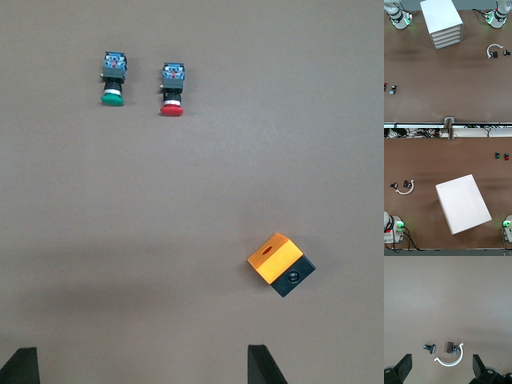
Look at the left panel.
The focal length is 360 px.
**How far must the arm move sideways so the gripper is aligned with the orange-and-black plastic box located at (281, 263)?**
It's 19.6 centimetres right.

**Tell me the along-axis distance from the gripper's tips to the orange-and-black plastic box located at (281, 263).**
The orange-and-black plastic box located at (281, 263) is 39.5 centimetres ahead.

